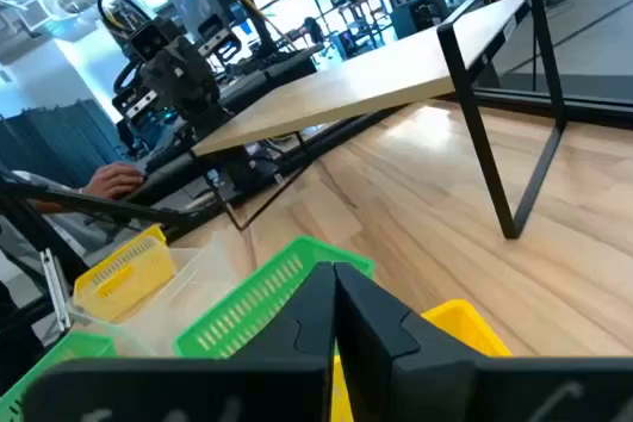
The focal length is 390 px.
**Lateral offset, tool tip to the green basket at (x=84, y=345)?**
left 257 millimetres

**How much further along its pointing direction must the tool tip go to reach the level of the green basket at (x=84, y=345)?**
around 261 millimetres

